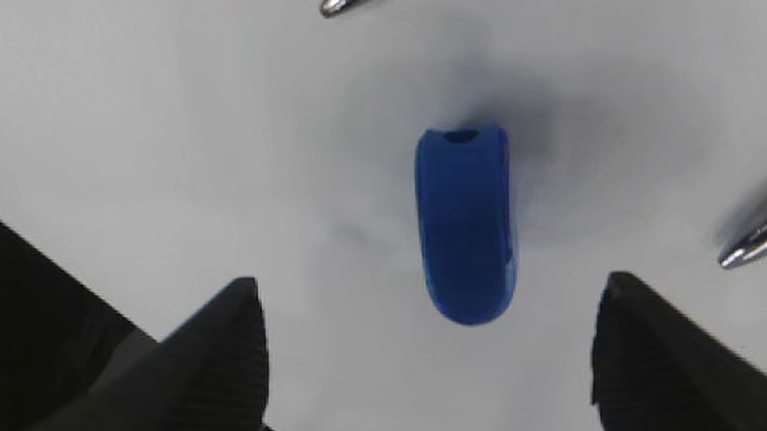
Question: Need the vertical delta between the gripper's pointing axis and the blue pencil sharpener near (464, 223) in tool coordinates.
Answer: 0.2 inches up.

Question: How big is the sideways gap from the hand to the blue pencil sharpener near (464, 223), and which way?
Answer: 0.3 inches to the right.

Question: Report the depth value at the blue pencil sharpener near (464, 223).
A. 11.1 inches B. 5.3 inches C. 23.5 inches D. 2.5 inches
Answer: B

